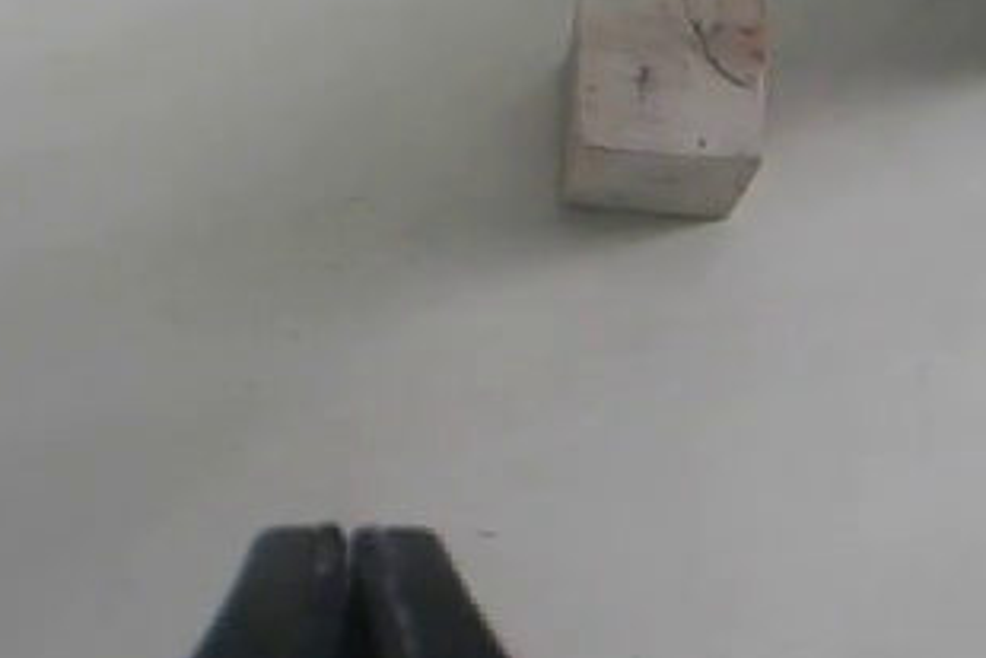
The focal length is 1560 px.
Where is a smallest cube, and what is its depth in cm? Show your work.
Pixel: (663, 131)
Opposite edges: (566, 97), (763, 105)
Size in pixels = sqrt((763 - 566)**2 + (105 - 97)**2) = 197 px
True size ~ 4.2 cm
Depth = focal length * true size / size in pixels = 1560 * 4.2 / 197 = 33.3 cm
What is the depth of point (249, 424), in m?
0.357
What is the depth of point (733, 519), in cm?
34.4
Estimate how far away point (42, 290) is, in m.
0.371
